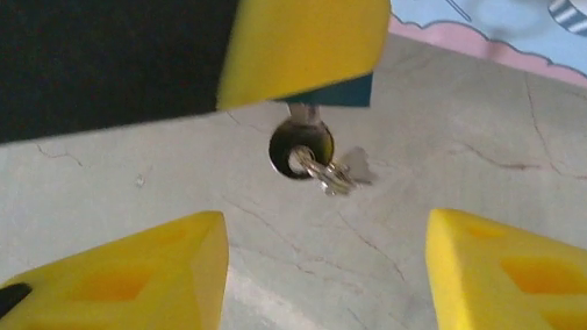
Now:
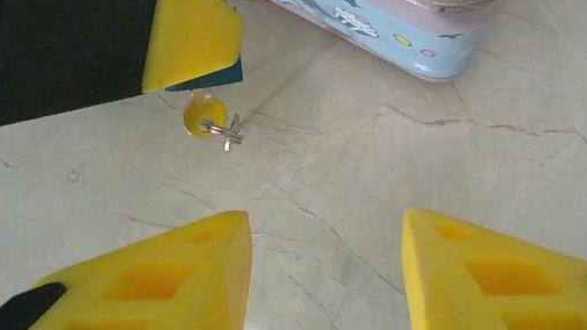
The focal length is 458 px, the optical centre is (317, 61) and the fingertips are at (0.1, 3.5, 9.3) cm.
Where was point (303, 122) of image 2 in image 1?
[370, 151]
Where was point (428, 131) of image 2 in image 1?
[505, 175]
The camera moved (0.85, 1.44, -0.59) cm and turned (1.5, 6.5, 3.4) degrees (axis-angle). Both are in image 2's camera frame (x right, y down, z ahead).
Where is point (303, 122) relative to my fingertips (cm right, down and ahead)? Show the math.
Match in image 1: (370, 151)
Lens distortion: small
With the camera's turn undone = (370, 151) rotated by (-1.5, -6.5, -3.4) degrees = (324, 161)
Disparity in y = 161 - 122 = 39 px
Pixels from centre = 161 - 61 = 100 px
Depth = (focal length * move down - pixels from centre * move ahead) / disparity = (458 * 1.44 - 100 * (-0.59)) / 39 = (659.52 - (-59)) / 39 = 718.52 / 39 = 18.4 cm
Right of the camera = (x - centre x) * depth / focal length = (303 - 317) * 18.4 / 458 = -0.6 cm
Down from the camera = (y - centre y) * depth / focal length = (122 - 61) * 18.4 / 458 = 2.5 cm
From the fingertips = (right, down, depth) - fingertips = (-0.6, 2.5, 18.4) - (0.1, 3.5, 9.3) = (-0.7, -1.0, 9.1) cm
Would closing now pinch that exact spot? no
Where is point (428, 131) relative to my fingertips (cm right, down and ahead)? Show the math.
Match in image 1: (505, 175)
Lens distortion: small
With the camera's turn undone = (505, 175) rotated by (-1.5, -6.5, -3.4) degrees = (454, 174)
Disparity in y = 174 - 131 = 43 px
Pixels from centre = 174 - 61 = 113 px
Depth = (focal length * move down - pixels from centre * move ahead) / disparity = (458 * 1.44 - 113 * (-0.59)) / 43 = (659.52 - (-66.67)) / 43 = 726.19 / 43 = 16.9 cm
Right of the camera = (x - centre x) * depth / focal length = (428 - 317) * 16.9 / 458 = 4.1 cm
Down from the camera = (y - centre y) * depth / focal length = (131 - 61) * 16.9 / 458 = 2.6 cm
From the fingertips = (right, down, depth) - fingertips = (4.1, 2.6, 16.9) - (0.1, 3.5, 9.3) = (4.0, -0.9, 7.6) cm
Would closing now pinch that exact spot? no
